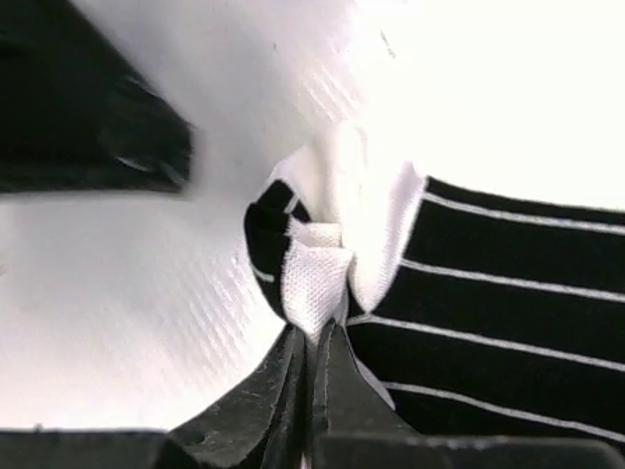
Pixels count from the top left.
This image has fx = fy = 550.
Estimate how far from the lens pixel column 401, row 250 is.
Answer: 5.6 in.
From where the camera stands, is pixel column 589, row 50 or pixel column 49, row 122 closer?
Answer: Pixel column 49, row 122.
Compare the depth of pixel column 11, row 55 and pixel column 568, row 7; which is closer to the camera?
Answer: Pixel column 11, row 55.
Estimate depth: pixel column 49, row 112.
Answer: 3.7 in.
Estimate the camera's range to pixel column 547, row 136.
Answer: 5.4 in.
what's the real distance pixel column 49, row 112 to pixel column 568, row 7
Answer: 4.8 in.
